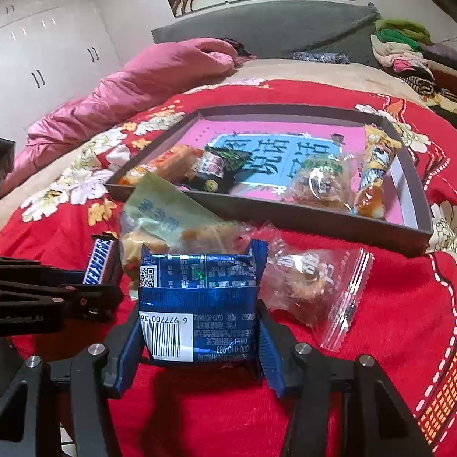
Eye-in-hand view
With the gripper opened to 7 cm, will the blue snack packet fit between the fingers?
A) No
B) Yes
Answer: B)
How far is the pastry at pixel [313, 283] from the blue snack packet at pixel [199, 302]?
A) 2.2 cm
B) 3.6 cm
C) 5.8 cm
Answer: C)
Order the blue snack packet and the pink quilt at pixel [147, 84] by distance to the camera: which is closest?
A) the blue snack packet
B) the pink quilt
Answer: A)
Please report the distance between the lens and the pastry.
A) 5.2 cm
B) 10.2 cm
C) 1.3 cm
D) 2.6 cm
Answer: B)
